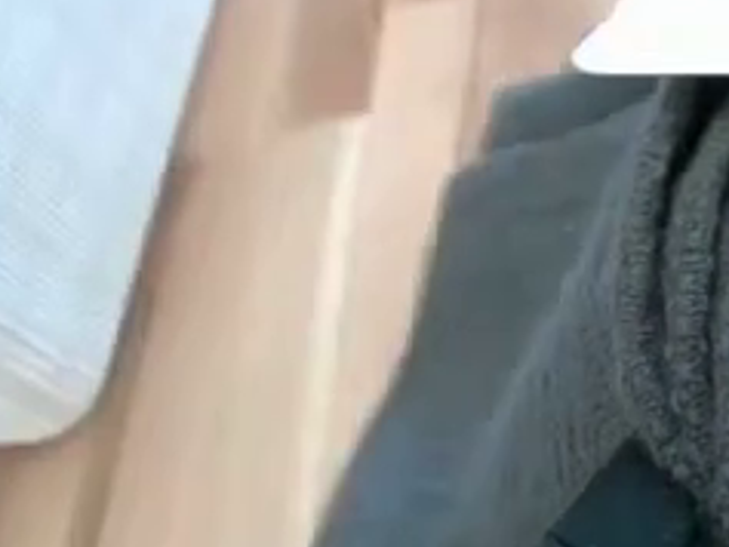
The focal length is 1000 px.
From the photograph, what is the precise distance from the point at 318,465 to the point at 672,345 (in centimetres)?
23.7

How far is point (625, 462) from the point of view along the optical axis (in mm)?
87

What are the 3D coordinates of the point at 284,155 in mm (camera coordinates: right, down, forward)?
(-27, -44, 394)

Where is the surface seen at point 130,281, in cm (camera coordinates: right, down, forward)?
(-7.9, 0.3, 38.4)

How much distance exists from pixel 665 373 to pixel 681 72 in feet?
0.092

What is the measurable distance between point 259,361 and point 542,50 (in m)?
0.148

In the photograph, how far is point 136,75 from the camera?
0.389 m

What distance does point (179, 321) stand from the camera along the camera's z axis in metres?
0.374

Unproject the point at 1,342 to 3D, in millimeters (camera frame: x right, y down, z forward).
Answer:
(-101, 20, 322)

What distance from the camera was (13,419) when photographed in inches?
13.70

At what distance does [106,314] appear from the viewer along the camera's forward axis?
368 mm

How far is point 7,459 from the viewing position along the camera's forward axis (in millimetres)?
377

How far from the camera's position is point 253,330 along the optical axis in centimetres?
35.5

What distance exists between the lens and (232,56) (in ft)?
1.442

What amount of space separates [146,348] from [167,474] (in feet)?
0.171

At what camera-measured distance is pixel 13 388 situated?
33.4 cm

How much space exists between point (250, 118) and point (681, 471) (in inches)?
13.69
